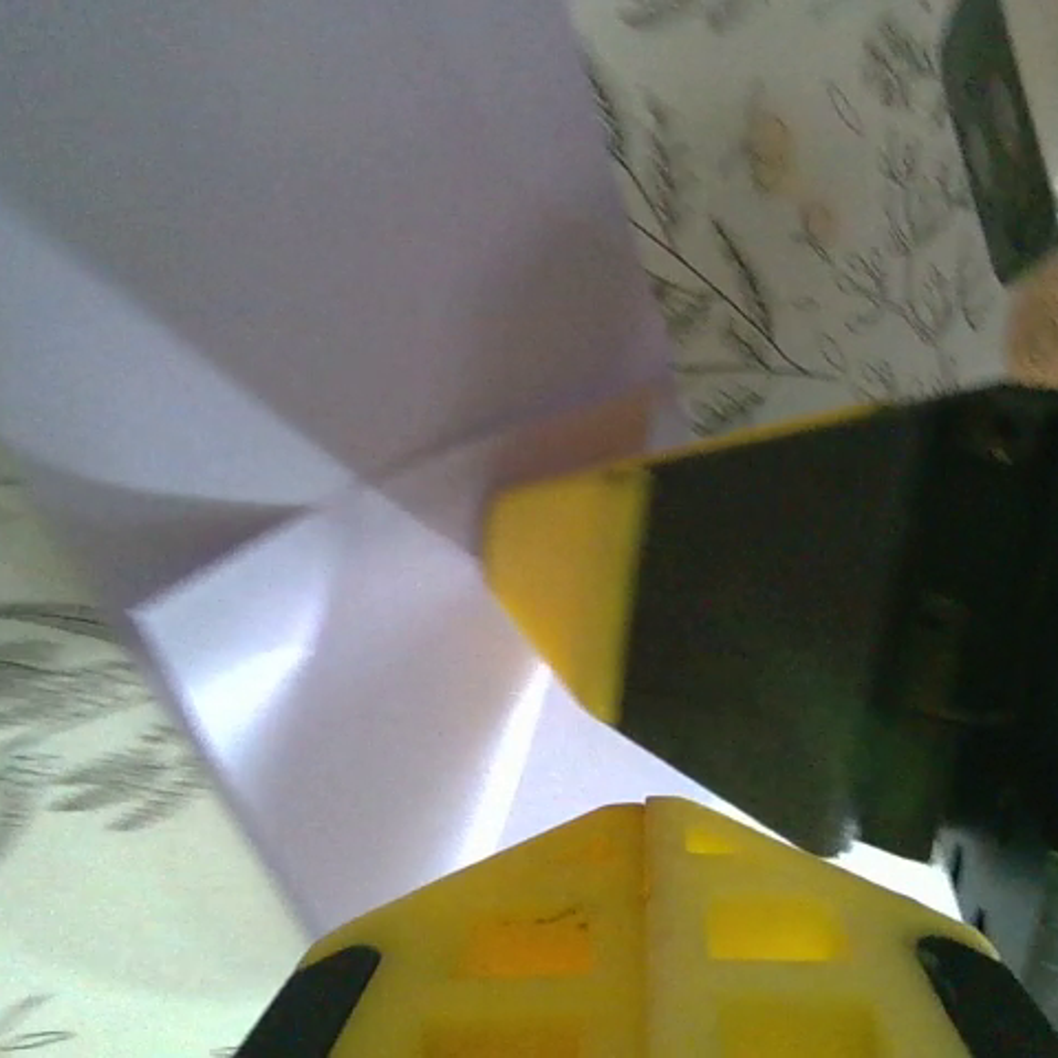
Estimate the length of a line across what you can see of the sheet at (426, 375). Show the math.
True size ≈ 9.7 cm
Opposite edges: (35, 492), (654, 308)
Size in pixels = √((654 − 35)² + (492 − 308)²) = 646 px
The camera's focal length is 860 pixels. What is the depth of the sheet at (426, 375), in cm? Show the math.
Depth = focal length × true size ÷ size in pixels = 860 × 9.7 ÷ 646 = 12.9 cm
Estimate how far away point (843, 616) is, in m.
0.104
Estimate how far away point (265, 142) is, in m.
0.113
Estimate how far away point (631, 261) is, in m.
0.148
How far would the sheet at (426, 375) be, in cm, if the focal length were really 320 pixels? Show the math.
Depth = focal length × true size ÷ size in pixels = 320 × 9.7 ÷ 646 = 4.8 cm
